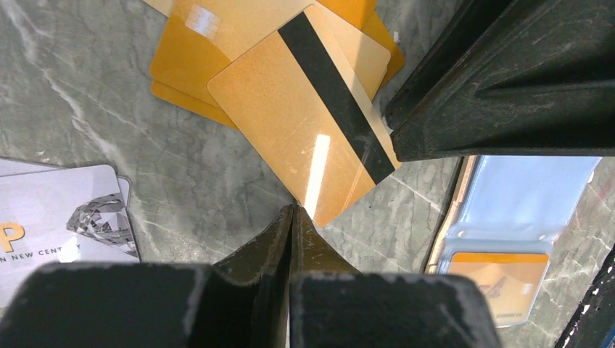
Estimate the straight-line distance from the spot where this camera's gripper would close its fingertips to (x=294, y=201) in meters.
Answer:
0.006

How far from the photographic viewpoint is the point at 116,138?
120mm

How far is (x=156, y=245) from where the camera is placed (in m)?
0.14

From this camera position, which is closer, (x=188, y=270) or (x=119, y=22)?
(x=188, y=270)

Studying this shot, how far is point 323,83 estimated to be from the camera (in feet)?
0.43

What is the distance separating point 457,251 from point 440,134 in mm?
105

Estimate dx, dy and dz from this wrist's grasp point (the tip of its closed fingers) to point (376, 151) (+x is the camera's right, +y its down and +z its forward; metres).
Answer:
(0.039, -0.029, 0.002)

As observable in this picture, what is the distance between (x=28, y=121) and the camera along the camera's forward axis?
11.0 centimetres

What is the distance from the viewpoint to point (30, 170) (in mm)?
114

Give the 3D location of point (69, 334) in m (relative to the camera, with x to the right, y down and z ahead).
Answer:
(-0.023, 0.015, 0.030)

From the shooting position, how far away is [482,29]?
12.2 centimetres

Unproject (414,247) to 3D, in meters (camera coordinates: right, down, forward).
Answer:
(0.064, 0.043, 0.186)

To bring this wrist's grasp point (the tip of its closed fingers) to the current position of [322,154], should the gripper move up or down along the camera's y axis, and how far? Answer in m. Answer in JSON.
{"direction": "up", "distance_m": 0.027}

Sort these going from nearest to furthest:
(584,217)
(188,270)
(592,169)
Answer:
(188,270), (592,169), (584,217)

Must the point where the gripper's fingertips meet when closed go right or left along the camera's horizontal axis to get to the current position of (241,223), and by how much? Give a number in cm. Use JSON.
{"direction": "left", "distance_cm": 2.5}

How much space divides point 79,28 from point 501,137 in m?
0.15

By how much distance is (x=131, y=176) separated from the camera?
4.96 inches

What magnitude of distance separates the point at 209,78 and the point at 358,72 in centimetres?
6.2

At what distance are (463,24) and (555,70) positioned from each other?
4.1 cm

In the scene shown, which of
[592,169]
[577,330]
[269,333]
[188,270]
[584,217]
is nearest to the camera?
[188,270]

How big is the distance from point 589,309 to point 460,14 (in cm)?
30.4

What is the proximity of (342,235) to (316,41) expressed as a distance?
0.317 ft

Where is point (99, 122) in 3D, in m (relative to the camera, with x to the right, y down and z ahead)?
(-0.078, -0.020, 0.116)

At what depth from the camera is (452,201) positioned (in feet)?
0.58

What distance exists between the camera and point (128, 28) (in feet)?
0.36

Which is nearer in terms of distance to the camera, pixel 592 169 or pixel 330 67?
pixel 330 67

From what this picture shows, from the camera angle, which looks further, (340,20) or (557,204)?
(557,204)
